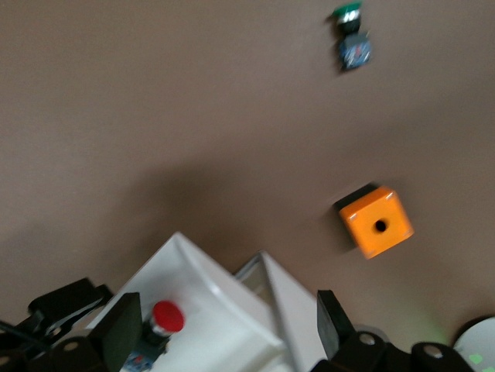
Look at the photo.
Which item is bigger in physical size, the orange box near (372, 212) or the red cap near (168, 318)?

The orange box

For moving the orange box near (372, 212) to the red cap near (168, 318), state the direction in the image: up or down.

Down

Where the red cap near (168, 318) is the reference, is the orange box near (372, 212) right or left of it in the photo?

Right

